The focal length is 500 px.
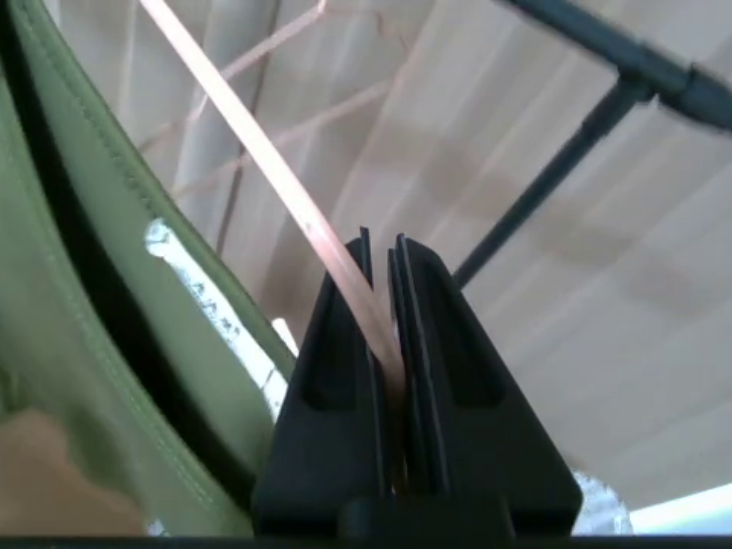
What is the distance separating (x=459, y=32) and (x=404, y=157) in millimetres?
217

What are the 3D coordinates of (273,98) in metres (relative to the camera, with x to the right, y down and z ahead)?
(-0.159, -0.304, 0.850)

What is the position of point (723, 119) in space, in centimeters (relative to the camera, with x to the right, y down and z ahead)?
(22.2, -9.6, 31.4)

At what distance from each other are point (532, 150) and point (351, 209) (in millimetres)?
350

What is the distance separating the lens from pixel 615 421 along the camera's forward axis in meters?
1.01

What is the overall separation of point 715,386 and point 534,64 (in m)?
0.63

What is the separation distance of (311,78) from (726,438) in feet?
3.21

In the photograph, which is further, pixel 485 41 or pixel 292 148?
pixel 292 148

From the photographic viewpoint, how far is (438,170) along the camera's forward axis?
0.82 metres

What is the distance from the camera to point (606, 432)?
1040mm

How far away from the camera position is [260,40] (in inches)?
30.88

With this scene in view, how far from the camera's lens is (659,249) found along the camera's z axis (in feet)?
2.50

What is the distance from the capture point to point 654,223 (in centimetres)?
73.8

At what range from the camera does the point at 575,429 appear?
1064 millimetres

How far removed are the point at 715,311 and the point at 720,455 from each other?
36.2 centimetres

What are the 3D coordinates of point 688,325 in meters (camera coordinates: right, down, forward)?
(0.522, 0.083, 0.818)

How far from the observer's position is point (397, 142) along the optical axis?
81.4 cm

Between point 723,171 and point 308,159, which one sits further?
point 308,159

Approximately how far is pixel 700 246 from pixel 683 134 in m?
0.18

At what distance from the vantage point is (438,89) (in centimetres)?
71.8
